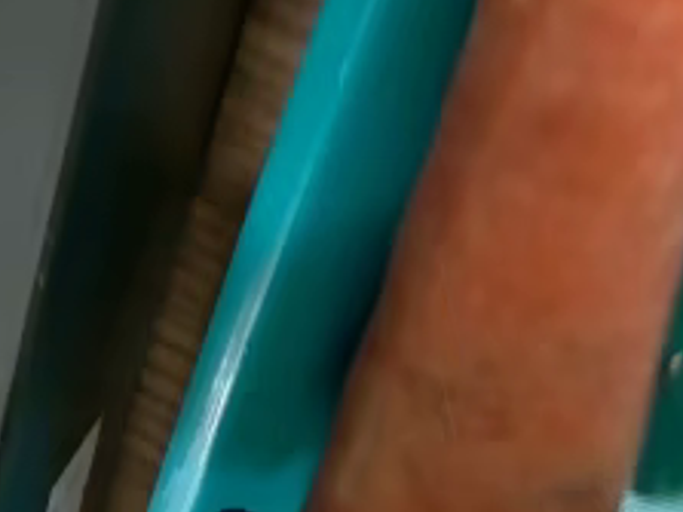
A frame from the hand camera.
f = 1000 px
Which is closer to the camera if you compare the small orange carrot located at (x=534, y=179) and pixel (x=203, y=237)?

The small orange carrot located at (x=534, y=179)

Which object lies further away from the lens, pixel (x=650, y=430) or pixel (x=476, y=295)?

Pixel (x=650, y=430)

What distance separates pixel (x=255, y=219) from the camera?

About 9.8 centimeters

From this vantage point, how far off is pixel (x=19, y=240)?

About 12.1 centimeters

Using depth, how far is the small orange carrot located at (x=534, y=179) from pixel (x=19, y=240)?

About 6.7 centimeters

Estimate the real-world distance between pixel (x=255, y=219) and pixel (x=506, y=188).

About 2.8 centimeters

What's the z-distance of pixel (x=549, y=482) from the camera?

About 8.5 centimeters

what depth is pixel (x=506, y=188) at

About 8.1 centimeters

